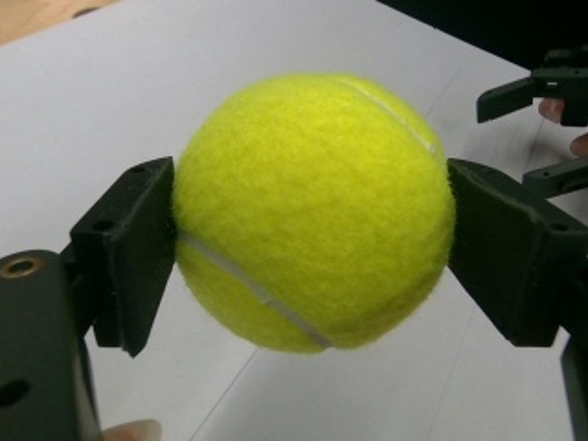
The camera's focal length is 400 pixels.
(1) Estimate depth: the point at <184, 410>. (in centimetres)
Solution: 18 centimetres.
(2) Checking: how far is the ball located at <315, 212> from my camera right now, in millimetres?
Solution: 78 millimetres.
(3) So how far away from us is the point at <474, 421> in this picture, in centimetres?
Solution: 20 centimetres.
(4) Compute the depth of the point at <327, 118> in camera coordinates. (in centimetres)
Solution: 8 centimetres.
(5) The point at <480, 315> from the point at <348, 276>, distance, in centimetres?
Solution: 20 centimetres.
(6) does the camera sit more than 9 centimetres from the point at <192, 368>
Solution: Yes.
